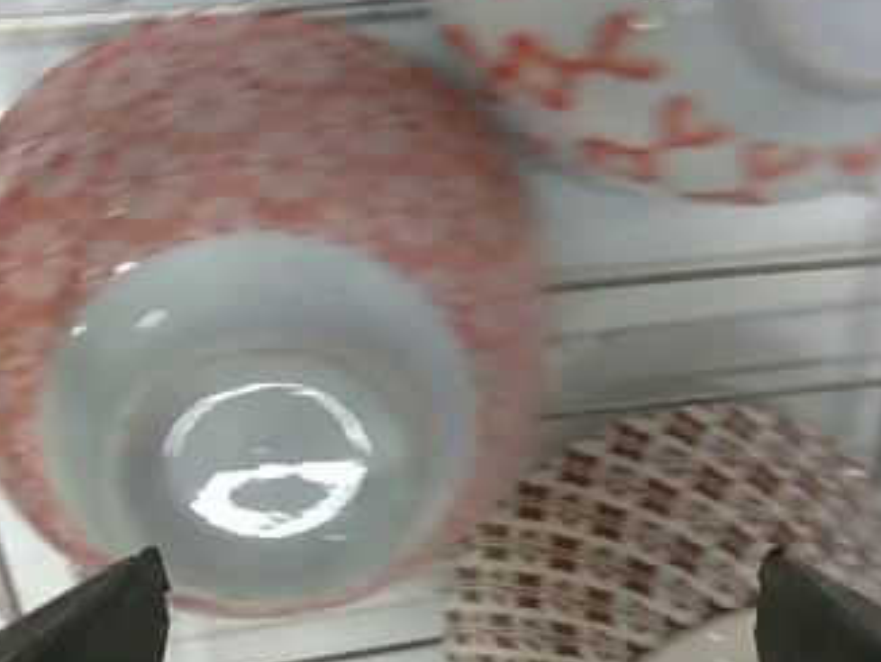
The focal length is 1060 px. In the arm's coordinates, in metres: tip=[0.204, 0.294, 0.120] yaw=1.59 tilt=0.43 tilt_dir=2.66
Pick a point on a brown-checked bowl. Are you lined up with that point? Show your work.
Brown-checked bowl: pixel (693, 598)
Where the gripper would land: (422, 491)
Gap right in the picture ~ 0.055 m
Gap up in the picture ~ -0.037 m
Picture right, in the arm's axes = (cos(yaw), sin(yaw)) = (cos(1.59), sin(1.59)) = (-0.019, 1.000)
Picture up, in the arm's axes = (-sin(yaw), cos(yaw)) = (-1.000, -0.019)
Move = gap right * picture right + gap up * picture up = 0.055 * (-0.019, 1.000) + (-0.037) * (-1.000, -0.019) = (0.036, 0.056) m
Goal = tip + move = (0.204, 0.294) + (0.036, 0.056) = (0.240, 0.350) m
Length of the move = sqrt(0.036**2 + 0.056**2) = 0.067 m
Lined up (within 0.02 m)? 0.067 >= 0.02, so no
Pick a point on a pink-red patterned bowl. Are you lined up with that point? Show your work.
Pink-red patterned bowl: pixel (233, 355)
Where the gripper would land: (422, 491)
Gap right in the picture ~ -0.027 m
Gap up in the picture ~ 0.028 m
Picture right, in the arm's axes = (cos(yaw), sin(yaw)) = (cos(1.59), sin(1.59)) = (-0.019, 1.000)
Picture up, in the arm's axes = (-sin(yaw), cos(yaw)) = (-1.000, -0.019)
Move = gap right * picture right + gap up * picture up = -0.027 * (-0.019, 1.000) + 0.028 * (-1.000, -0.019) = (-0.027, -0.028) m
Goal = tip + move = (0.204, 0.294) + (-0.027, -0.028) = (0.177, 0.266) m
Length of the move = sqrt((-0.027)**2 + (-0.028)**2) = 0.039 m
Lined up (within 0.02 m)? 0.039 >= 0.02, so no
